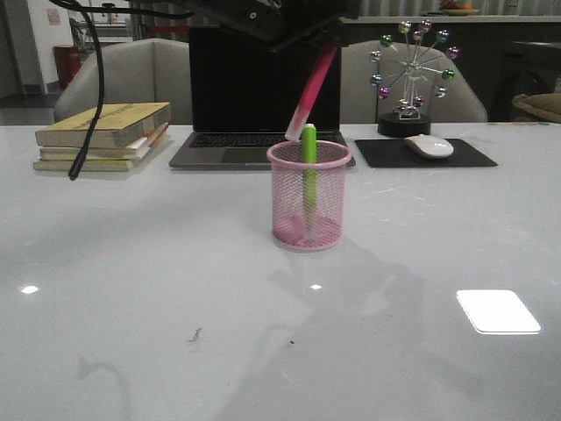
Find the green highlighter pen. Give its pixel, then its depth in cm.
(308, 133), 48.3 cm
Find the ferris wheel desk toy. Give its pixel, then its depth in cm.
(396, 76), 112.3 cm
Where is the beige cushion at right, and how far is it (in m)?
(548, 105), 1.562 m
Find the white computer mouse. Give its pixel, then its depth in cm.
(433, 146), 73.1 cm
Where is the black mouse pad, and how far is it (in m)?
(415, 151), 0.738 m
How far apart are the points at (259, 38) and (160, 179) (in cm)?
36.7
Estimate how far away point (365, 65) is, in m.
1.139
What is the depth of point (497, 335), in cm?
34.4
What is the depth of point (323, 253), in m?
0.460
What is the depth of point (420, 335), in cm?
34.6
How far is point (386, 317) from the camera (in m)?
0.366
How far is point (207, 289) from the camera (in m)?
0.405
